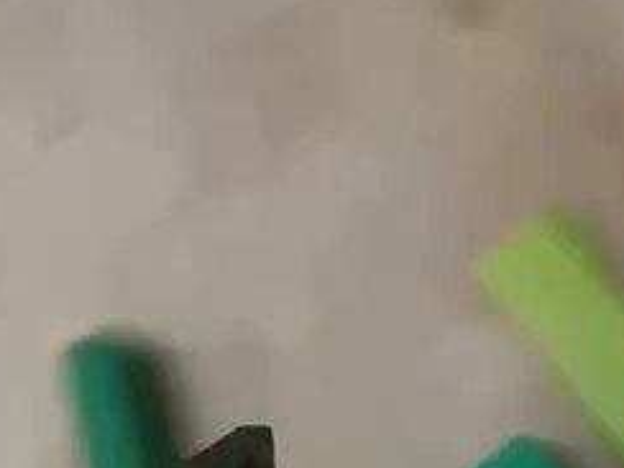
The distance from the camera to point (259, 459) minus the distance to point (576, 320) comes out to -0.081 metres.
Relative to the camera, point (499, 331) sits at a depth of 0.196 metres.
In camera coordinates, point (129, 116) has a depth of 0.261 metres.
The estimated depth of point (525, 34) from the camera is 0.219 metres.
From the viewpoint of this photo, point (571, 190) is 0.201 metres away.
